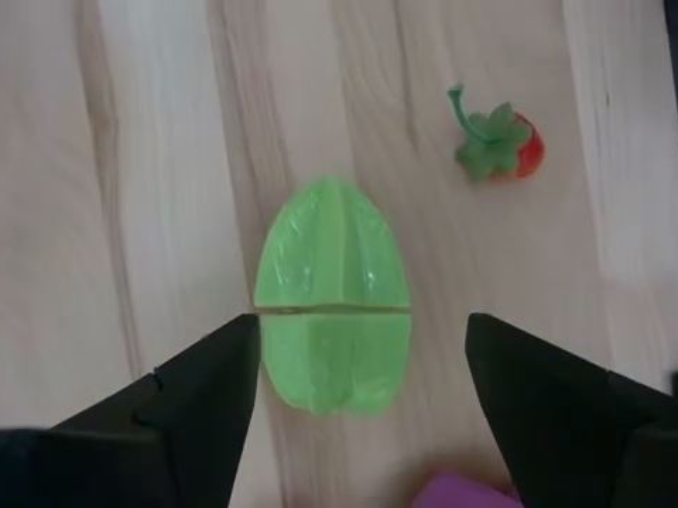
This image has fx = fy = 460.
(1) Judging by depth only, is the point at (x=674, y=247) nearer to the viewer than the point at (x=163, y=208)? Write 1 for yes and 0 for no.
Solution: 0
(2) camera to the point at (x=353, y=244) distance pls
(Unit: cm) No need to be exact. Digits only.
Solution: 14
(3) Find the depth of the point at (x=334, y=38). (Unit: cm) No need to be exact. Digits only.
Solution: 17
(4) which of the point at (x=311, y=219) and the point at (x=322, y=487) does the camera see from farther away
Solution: point at (x=322, y=487)
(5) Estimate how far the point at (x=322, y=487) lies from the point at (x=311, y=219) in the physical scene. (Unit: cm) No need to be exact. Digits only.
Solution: 10
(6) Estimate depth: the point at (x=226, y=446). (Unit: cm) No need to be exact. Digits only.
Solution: 8
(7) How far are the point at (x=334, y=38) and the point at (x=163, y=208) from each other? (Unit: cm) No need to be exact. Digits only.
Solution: 9
